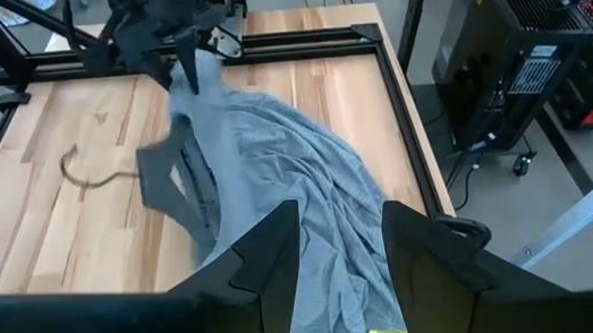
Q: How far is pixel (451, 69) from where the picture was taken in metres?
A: Approx. 1.43m
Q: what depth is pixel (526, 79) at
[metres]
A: Approx. 1.12m
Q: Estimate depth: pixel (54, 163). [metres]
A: Approx. 0.65m
